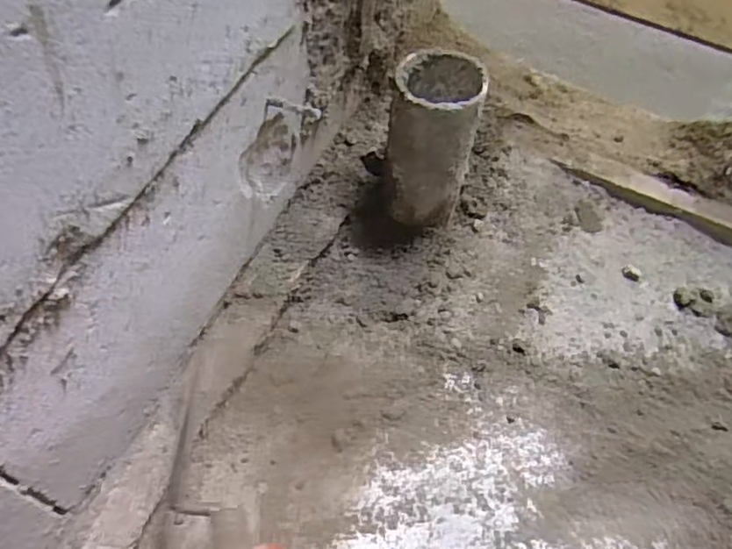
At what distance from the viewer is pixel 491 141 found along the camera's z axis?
758 millimetres

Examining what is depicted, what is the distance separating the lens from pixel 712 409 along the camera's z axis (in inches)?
23.96

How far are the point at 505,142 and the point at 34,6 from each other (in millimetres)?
604

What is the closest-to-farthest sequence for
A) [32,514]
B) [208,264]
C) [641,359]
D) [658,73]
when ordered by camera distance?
[32,514], [208,264], [641,359], [658,73]

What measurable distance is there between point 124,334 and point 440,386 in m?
0.315

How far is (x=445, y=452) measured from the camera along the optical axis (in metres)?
0.577

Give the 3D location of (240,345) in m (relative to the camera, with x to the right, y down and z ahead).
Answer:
(-0.120, 0.068, 0.578)

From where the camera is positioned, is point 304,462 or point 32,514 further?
point 304,462

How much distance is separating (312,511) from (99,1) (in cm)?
43.2

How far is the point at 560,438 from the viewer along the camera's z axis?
0.590 metres

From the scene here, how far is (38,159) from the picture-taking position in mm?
281

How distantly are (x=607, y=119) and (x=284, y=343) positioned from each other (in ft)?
1.804

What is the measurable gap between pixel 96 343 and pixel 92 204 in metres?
0.111

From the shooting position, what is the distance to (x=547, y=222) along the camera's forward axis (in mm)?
737

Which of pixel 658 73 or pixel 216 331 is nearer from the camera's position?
pixel 216 331

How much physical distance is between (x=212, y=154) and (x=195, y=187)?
0.090 feet

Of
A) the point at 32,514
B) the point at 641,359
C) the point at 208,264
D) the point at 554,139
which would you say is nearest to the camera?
the point at 32,514

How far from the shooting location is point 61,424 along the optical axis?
1.317ft

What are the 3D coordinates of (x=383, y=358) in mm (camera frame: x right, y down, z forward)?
(18, 87, 624)

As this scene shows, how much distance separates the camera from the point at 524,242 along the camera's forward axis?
0.721 m

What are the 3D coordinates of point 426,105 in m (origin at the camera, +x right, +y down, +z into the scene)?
(0.055, -0.155, 0.555)

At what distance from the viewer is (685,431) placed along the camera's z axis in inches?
23.08

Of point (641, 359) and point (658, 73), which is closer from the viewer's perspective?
point (641, 359)
